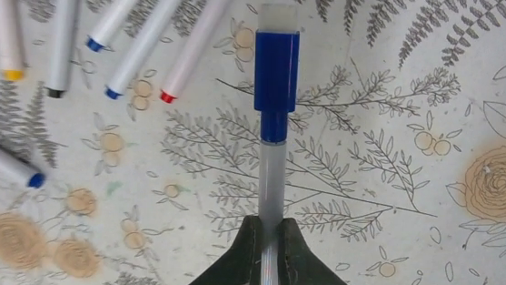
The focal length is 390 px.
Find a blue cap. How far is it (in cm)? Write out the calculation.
Location: (277, 45)
Edge pixels: (274, 142), (277, 33)
Size in pixels = √((277 − 274)² + (142 − 33)²) = 109 px
True size ≈ 3.3 cm
Distance from the camera = focal length × true size ÷ size in pixels = 390 × 3.3 ÷ 109 = 11.8 cm
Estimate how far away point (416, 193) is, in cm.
21.2
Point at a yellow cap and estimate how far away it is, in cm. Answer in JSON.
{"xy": [12, 75], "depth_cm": 20.6}
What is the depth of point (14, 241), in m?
0.25
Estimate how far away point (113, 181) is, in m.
0.23
